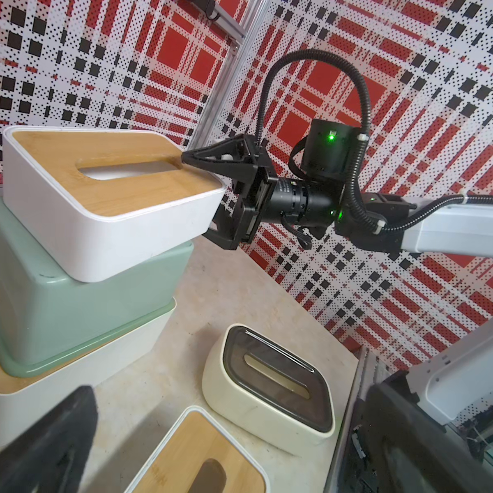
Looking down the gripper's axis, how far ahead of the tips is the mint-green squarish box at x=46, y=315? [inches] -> 4 inches
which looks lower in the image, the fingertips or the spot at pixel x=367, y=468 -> The spot at pixel x=367, y=468
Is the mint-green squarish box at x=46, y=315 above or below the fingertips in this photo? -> Above
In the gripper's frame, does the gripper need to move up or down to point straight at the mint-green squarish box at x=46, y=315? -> Down
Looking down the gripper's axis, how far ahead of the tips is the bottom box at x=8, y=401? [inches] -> 3 inches
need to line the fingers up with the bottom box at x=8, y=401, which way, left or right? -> Left
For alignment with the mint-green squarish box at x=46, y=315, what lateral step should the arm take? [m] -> Left by 0.14 meters
